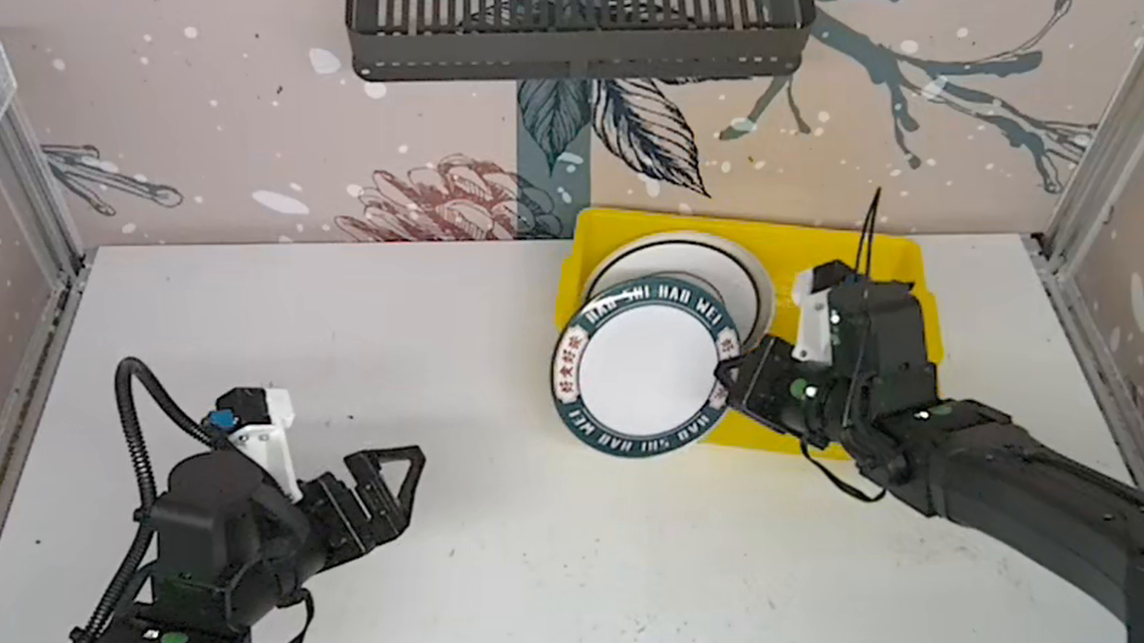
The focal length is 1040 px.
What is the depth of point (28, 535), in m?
1.006
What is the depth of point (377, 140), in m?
1.174
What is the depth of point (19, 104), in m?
1.141
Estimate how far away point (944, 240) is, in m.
1.251
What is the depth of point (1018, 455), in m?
0.632
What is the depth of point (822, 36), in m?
1.099
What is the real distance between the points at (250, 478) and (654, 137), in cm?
70.7
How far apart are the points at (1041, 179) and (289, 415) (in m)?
0.946
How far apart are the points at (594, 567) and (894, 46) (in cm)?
62.7
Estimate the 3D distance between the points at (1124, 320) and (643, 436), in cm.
61.6
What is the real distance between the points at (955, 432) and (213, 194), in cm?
88.2
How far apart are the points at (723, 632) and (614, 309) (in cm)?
31.4
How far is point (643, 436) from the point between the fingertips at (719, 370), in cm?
9.2
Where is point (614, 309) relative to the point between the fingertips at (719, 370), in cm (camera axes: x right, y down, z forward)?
-8.8, -5.6, 6.6
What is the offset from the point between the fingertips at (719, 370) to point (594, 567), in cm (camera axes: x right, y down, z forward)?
-11.0, 18.6, 3.5
